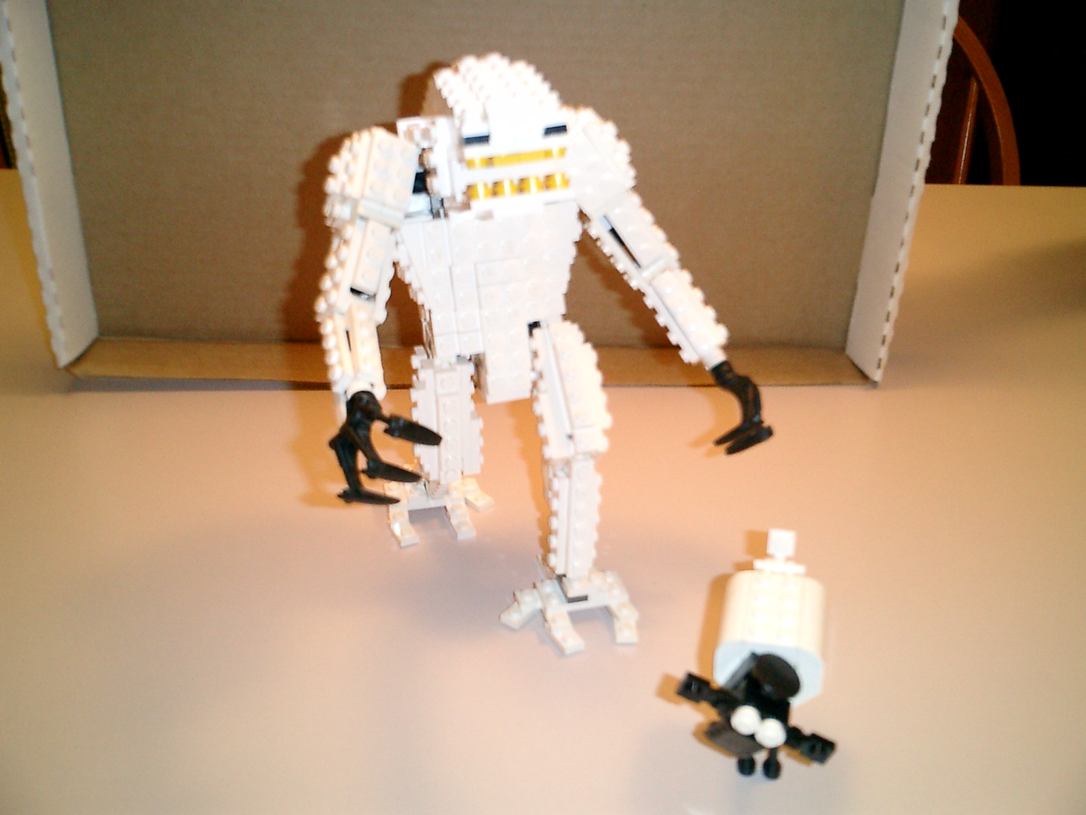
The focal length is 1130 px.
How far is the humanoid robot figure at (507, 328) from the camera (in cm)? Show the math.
Opposite edges: (518, 60), (518, 627)
Actual span ~ 19.9 cm
Apparent span = 627 - 60 = 567 px
Depth = focal length * actual span / apparent span = 1130 * 19.9 / 567 = 39.7 cm
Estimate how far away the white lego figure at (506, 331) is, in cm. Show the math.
Opposite edges: (517, 59), (517, 629)
Actual span ~ 20.0 cm
Apparent span = 629 - 59 = 570 px
Depth = focal length * actual span / apparent span = 1130 * 20.0 / 570 = 39.6 cm
